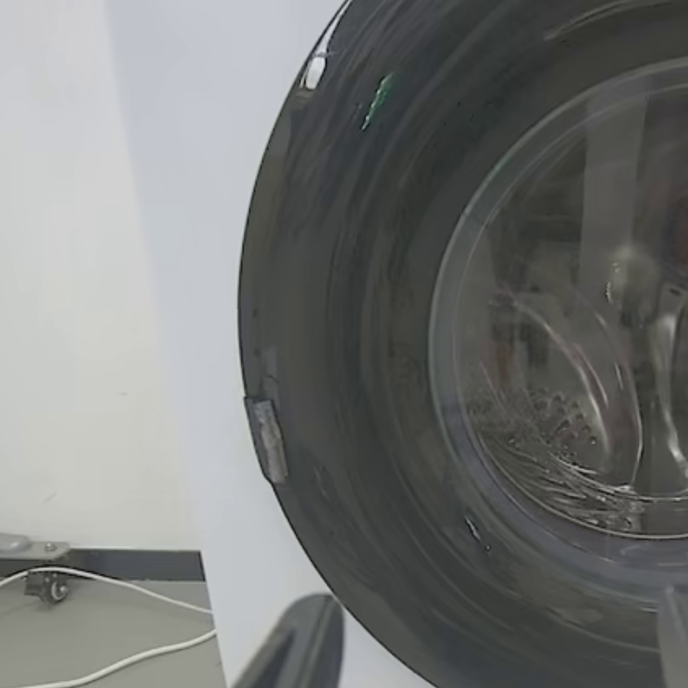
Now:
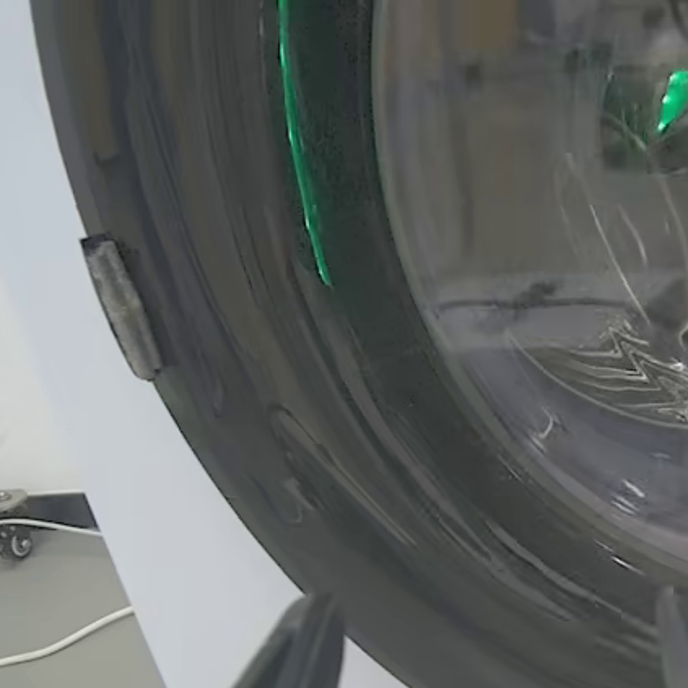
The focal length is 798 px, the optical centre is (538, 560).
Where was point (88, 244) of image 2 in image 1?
[250, 399]
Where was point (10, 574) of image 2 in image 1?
[47, 615]
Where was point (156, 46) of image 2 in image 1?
[311, 303]
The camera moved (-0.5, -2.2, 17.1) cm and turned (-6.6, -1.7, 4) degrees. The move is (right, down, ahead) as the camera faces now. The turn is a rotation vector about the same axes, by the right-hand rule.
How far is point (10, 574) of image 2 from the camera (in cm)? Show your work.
Same point in image 1: (47, 615)
Lens distortion: too large to triangulate
Depth by eye ~ 97.6 cm
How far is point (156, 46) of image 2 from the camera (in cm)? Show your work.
Same point in image 1: (311, 303)
Lens distortion: too large to triangulate
Depth by eye ~ 22.4 cm
